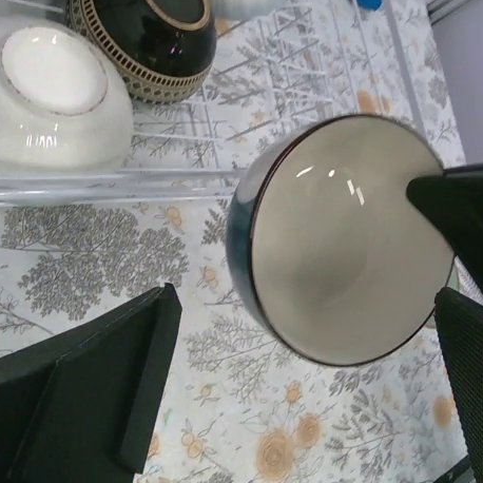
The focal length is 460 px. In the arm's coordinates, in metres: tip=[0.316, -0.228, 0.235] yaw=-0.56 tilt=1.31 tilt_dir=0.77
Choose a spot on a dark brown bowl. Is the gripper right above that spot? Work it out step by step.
Dark brown bowl: at (141, 16)
Spot straight below the gripper: (83, 344)
Error right in the picture ≈ -0.022 m (measured in the arm's xy plane; from this camera angle, the point appears right of the landing spot)
Error up in the picture ≈ 0.210 m
Picture right, in the arm's axes = (cos(yaw), sin(yaw)) = (cos(-0.56), sin(-0.56)) = (0.847, -0.531)
Picture up, in the arm's axes = (-sin(yaw), cos(yaw)) = (0.531, 0.847)
Move = error right × picture right + error up × picture up = -0.022 × (0.847, -0.531) + 0.210 × (0.531, 0.847) = (0.093, 0.190) m
Target = tip + move = (0.316, -0.228) + (0.093, 0.190) = (0.409, -0.038) m
Distance to move = √(0.093² + 0.190²) = 0.212 m
Lined up (within 0.02 m)? 0.212 ≥ 0.02, so no
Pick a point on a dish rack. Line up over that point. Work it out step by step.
Dish rack: at (281, 82)
Spot straight below the gripper: (83, 344)
Error right in the picture ≈ 0.158 m
Error up in the picture ≈ 0.294 m
Picture right, in the arm's axes = (cos(yaw), sin(yaw)) = (cos(-0.56), sin(-0.56)) = (0.847, -0.531)
Picture up, in the arm's axes = (-sin(yaw), cos(yaw)) = (0.531, 0.847)
Move = error right × picture right + error up × picture up = 0.158 × (0.847, -0.531) + 0.294 × (0.531, 0.847) = (0.290, 0.165) m
Target = tip + move = (0.316, -0.228) + (0.290, 0.165) = (0.606, -0.063) m
Distance to move = √(0.290² + 0.165²) = 0.334 m
Lined up to begin with (within 0.02 m)? 0.334 ≥ 0.02, so no
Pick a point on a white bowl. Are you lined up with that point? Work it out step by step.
White bowl: at (26, 100)
Spot straight below the gripper: (83, 344)
Error right in the picture ≈ -0.074 m
Error up in the picture ≈ 0.111 m
Picture right, in the arm's axes = (cos(yaw), sin(yaw)) = (cos(-0.56), sin(-0.56)) = (0.847, -0.531)
Picture up, in the arm's axes = (-sin(yaw), cos(yaw)) = (0.531, 0.847)
Move = error right × picture right + error up × picture up = -0.074 × (0.847, -0.531) + 0.111 × (0.531, 0.847) = (-0.004, 0.133) m
Target = tip + move = (0.316, -0.228) + (-0.004, 0.133) = (0.312, -0.095) m
Distance to move = √((-0.004)² + 0.133²) = 0.133 m
Lined up (within 0.02 m)? 0.133 ≥ 0.02, so no
